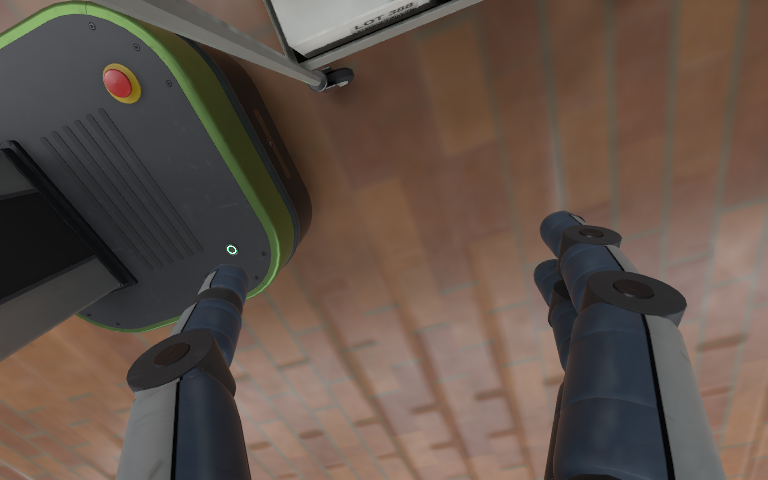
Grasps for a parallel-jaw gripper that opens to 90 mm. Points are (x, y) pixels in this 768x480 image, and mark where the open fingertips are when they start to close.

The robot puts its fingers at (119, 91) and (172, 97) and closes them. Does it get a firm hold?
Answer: No

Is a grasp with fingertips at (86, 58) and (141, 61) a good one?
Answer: No

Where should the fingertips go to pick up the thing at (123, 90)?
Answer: [[115, 59], [127, 106]]

